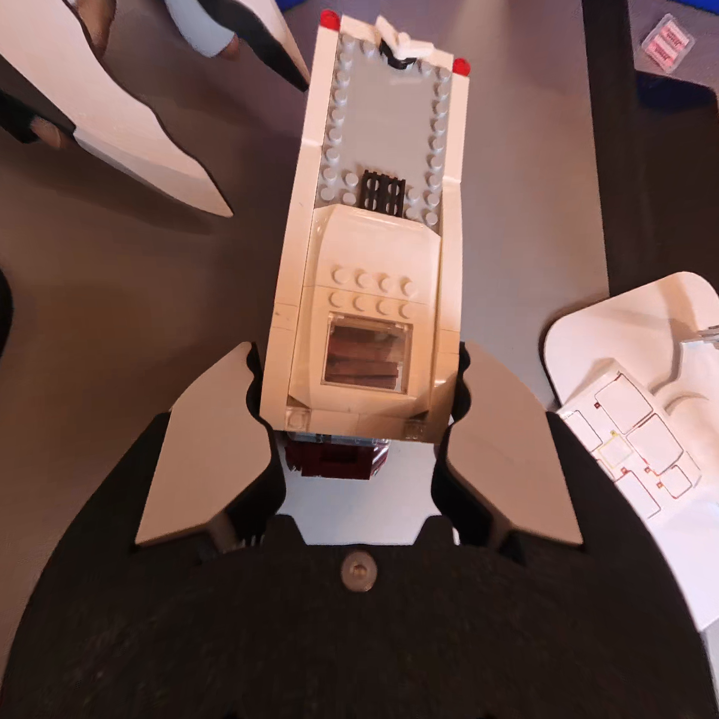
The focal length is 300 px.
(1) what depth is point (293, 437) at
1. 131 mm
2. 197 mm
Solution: 1.
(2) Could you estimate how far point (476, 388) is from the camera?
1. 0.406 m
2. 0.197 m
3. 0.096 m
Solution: 3.
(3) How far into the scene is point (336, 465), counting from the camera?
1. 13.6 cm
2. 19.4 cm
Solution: 1.
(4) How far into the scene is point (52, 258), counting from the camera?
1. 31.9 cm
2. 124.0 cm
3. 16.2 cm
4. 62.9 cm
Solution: 3.
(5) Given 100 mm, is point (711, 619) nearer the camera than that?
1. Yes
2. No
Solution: 2.
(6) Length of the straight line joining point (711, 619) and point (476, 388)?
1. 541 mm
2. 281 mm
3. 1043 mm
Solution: 2.
